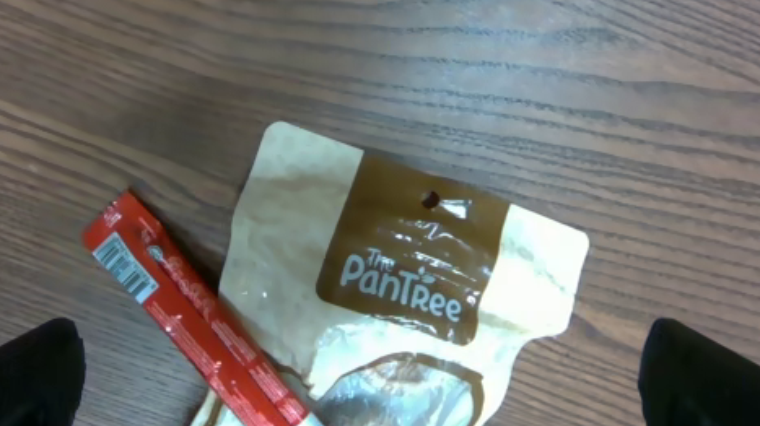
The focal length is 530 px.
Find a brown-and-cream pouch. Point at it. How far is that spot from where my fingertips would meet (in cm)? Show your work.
Where the fingertips would meet: at (348, 349), depth ≈ 9.5 cm
Brown-and-cream pouch: at (419, 273), depth ≈ 22.1 cm
Ahead = object depth − fingertip depth = 22.1 − 9.5 = 12.6 cm
Right of the fingertips ≈ 2.8 cm
Down from the fingertips ≈ 1.3 cm
Distance = √(ahead² + right² + down²) = √(12.6² + 2.8² + 1.3²) = 13.0 cm
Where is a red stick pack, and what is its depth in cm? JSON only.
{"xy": [197, 316], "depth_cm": 22.6}
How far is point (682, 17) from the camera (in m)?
0.228
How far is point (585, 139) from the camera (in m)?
0.236
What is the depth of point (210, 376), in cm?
22.7
